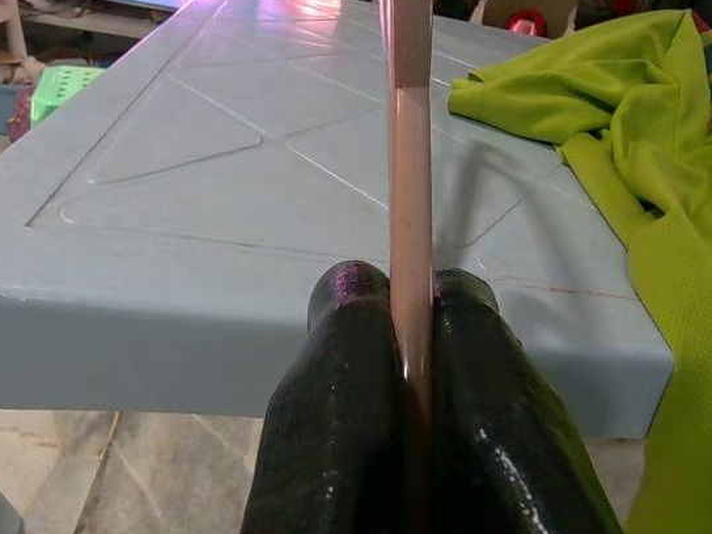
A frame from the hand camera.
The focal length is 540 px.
The picture puts the surface at (669, 34) at a depth of 13.8 inches.
The segment joining the surface at (46, 529) and the surface at (386, 300) has a length of 37.3 inches.
From the surface at (669, 34) to the surface at (84, 207) it is 15.0 inches.
The estimated depth of the surface at (386, 300) from the camera is 3.3 inches.
